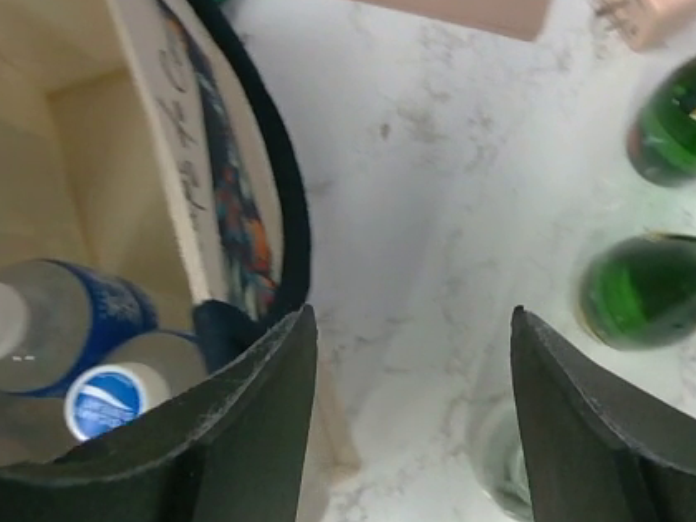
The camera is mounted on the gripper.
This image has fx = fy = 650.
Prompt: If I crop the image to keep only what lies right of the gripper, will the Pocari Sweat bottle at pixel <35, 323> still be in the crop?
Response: no

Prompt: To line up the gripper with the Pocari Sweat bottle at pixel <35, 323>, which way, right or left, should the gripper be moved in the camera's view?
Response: left

